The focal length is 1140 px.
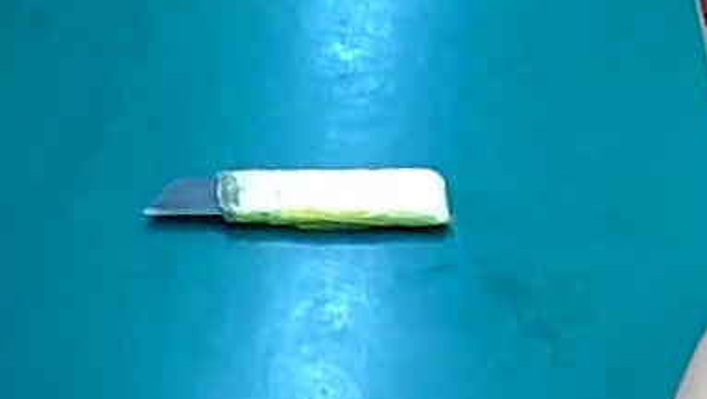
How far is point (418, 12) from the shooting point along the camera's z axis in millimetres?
497

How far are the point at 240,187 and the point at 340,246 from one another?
4.2cm

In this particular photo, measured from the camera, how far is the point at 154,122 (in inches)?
17.45

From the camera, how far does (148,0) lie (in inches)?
19.50

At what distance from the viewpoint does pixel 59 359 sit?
0.377 meters

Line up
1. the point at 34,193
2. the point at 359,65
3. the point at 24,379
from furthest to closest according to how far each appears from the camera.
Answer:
the point at 359,65
the point at 34,193
the point at 24,379

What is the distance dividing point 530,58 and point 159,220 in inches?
6.98

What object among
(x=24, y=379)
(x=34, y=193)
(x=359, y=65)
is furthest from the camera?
(x=359, y=65)

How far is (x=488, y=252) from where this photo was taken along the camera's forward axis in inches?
15.94

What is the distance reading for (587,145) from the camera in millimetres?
452

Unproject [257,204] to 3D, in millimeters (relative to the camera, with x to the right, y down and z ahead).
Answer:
(-34, 2, 404)

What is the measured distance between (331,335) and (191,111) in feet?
0.397

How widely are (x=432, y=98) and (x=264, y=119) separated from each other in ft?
0.223

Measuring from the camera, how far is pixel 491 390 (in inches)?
14.41

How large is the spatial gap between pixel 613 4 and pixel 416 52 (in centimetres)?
9.9

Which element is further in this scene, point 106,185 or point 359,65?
point 359,65

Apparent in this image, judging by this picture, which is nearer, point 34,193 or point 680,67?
point 34,193

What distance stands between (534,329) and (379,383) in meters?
0.057

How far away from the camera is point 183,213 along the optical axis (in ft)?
1.333

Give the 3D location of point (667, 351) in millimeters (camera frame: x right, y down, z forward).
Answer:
(101, 49, 371)

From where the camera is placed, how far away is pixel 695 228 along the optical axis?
0.414 meters

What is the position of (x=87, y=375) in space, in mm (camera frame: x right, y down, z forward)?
(-88, 58, 373)

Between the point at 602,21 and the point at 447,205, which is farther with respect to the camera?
the point at 602,21
